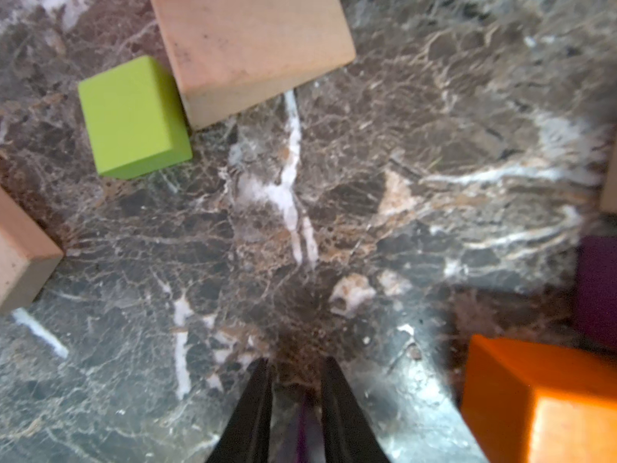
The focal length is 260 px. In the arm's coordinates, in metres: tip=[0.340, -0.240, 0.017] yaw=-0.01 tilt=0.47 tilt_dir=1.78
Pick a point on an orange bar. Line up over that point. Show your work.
Orange bar: at (554, 404)
Going straight down, the gripper lands at: (296, 366)
Error right in the image ≈ 0.064 m
Error up in the image ≈ 0.012 m (as if seen from straight overhead; perspective puts the point's pixel below the landing spot)
Image right, in the arm's axes = (cos(yaw), sin(yaw)) = (cos(-0.01), sin(-0.01)) = (1.000, -0.010)
Image up, in the arm's axes = (-sin(yaw), cos(yaw)) = (0.010, 1.000)
Move = error right · image right + error up · image up = 0.064 · (1.000, -0.010) + 0.012 · (0.010, 1.000) = (0.064, 0.011) m
Goal = tip + move = (0.340, -0.240) + (0.064, 0.011) = (0.404, -0.229) m
Distance to move = √(0.064² + 0.011²) = 0.065 m
Lined up to begin with (within 0.02 m)? 0.065 ≥ 0.02, so no
